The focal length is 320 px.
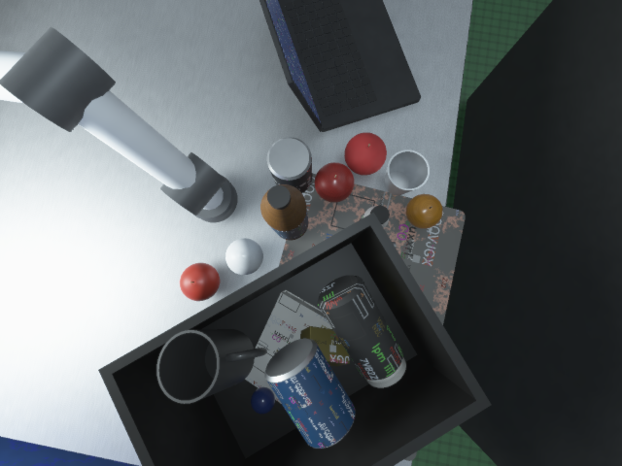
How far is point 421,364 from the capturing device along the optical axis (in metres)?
0.539

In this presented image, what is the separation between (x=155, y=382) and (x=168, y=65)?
0.606 meters

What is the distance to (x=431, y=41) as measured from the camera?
2.203ft

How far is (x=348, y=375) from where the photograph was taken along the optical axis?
583 millimetres

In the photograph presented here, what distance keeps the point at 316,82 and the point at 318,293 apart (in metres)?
0.421

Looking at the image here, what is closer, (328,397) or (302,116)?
(328,397)

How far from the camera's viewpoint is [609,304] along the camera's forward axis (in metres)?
0.603

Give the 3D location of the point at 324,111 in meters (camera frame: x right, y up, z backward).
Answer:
(0.026, 0.242, -0.640)

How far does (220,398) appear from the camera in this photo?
0.581 metres

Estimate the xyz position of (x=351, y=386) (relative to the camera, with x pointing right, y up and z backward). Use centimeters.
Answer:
(7.3, -27.7, -58.0)

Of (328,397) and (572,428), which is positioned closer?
(328,397)

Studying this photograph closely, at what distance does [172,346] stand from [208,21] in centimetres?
65.7

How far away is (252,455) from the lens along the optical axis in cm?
56.3

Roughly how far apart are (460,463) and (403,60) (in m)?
1.497

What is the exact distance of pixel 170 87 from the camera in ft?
2.184

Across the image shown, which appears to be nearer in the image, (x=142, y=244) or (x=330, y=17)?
(x=142, y=244)

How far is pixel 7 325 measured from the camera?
0.606m
